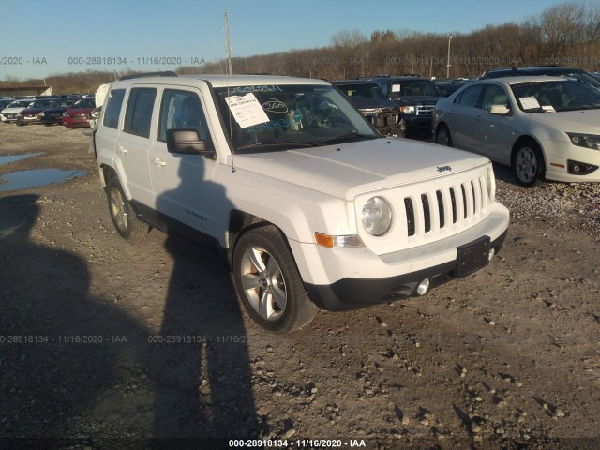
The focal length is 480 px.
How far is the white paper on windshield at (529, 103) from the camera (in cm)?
750.4
